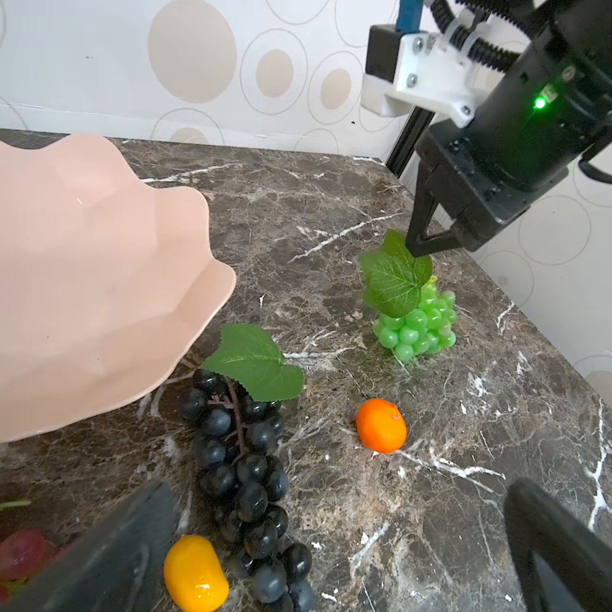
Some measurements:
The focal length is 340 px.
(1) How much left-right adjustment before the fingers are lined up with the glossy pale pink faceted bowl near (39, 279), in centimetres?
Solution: 22.2 centimetres left, more or less.
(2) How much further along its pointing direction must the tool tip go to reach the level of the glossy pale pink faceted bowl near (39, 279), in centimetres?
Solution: Looks like 18.2 centimetres.
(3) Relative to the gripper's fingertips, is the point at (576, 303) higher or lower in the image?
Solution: In the image, the point at (576, 303) appears higher than the gripper's fingertips.
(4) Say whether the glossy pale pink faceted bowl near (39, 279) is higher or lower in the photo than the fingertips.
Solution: The glossy pale pink faceted bowl near (39, 279) is higher in the photo.
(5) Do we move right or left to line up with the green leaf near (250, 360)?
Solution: Should be left.
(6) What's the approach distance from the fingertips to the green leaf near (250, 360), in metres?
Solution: Around 0.150 metres forward.
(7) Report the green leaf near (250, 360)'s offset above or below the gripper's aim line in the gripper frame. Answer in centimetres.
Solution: The gripper should go 6.0 centimetres down.
